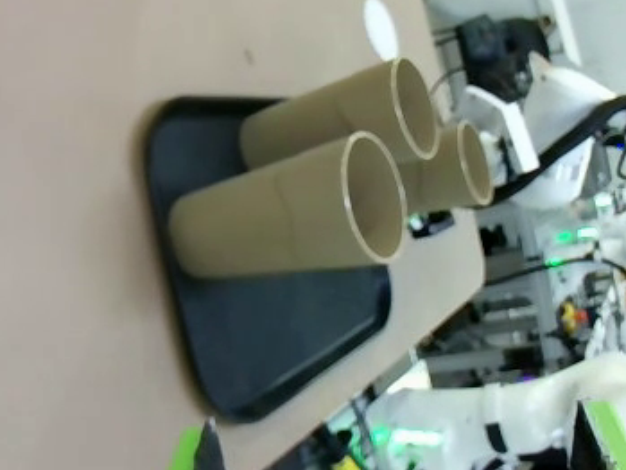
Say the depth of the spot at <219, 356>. around 502 millimetres
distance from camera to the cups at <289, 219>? around 406 millimetres
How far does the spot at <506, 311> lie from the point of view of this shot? around 2646 millimetres
